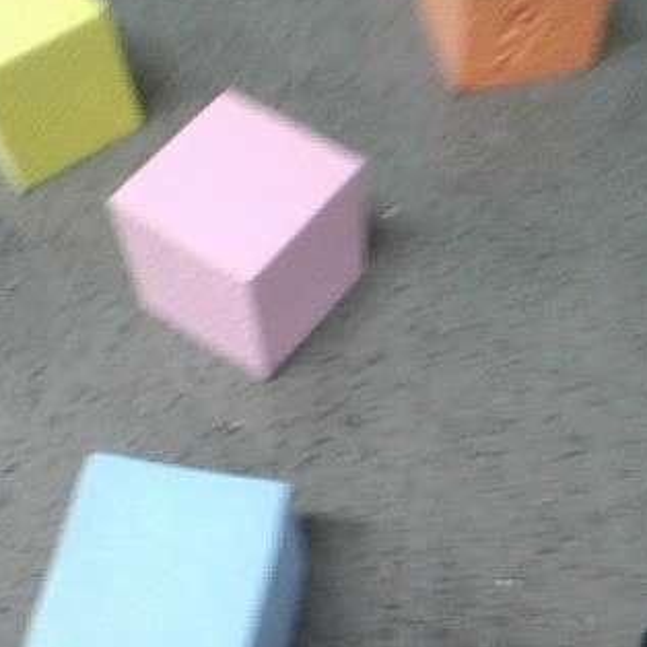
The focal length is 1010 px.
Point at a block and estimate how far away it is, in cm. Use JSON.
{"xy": [240, 227], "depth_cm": 32.5}
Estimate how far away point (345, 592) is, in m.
0.324
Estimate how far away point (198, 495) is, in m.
0.278
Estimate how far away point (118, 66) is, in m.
0.404
